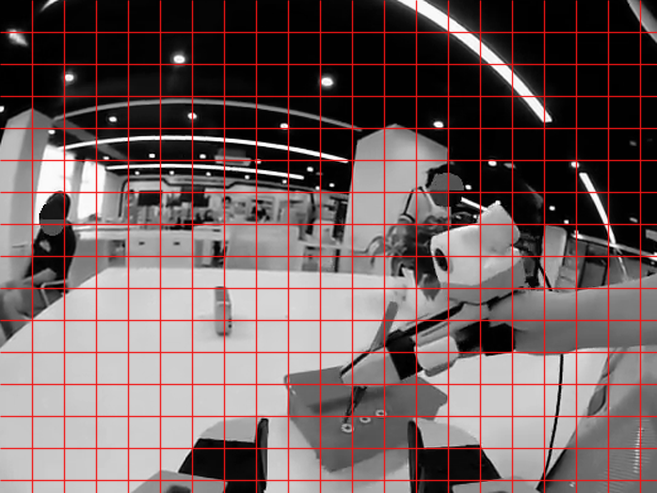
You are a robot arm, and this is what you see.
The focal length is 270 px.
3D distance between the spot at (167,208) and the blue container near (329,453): 5633 mm.
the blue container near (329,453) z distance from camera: 184 mm.
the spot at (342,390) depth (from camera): 312 mm.
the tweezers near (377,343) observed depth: 212 mm.
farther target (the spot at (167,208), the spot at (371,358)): The spot at (167,208).
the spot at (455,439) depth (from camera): 68 mm.
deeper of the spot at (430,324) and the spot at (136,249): The spot at (136,249).
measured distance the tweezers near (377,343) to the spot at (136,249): 2733 mm.
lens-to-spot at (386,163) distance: 3310 mm.
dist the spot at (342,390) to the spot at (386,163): 3342 mm.
